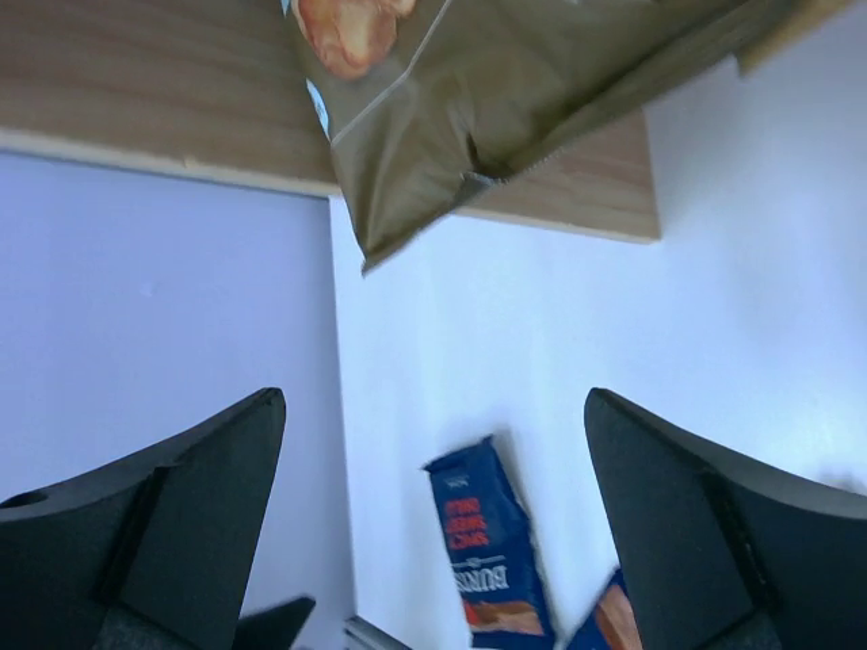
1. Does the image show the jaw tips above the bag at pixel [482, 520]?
Yes.
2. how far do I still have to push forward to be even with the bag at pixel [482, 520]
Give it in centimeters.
Something like 11.0 centimetres.
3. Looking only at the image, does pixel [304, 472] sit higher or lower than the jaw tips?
Pixel [304, 472] is lower in the image.
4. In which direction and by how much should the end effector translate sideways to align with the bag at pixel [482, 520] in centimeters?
Should be 4.5 centimetres right.
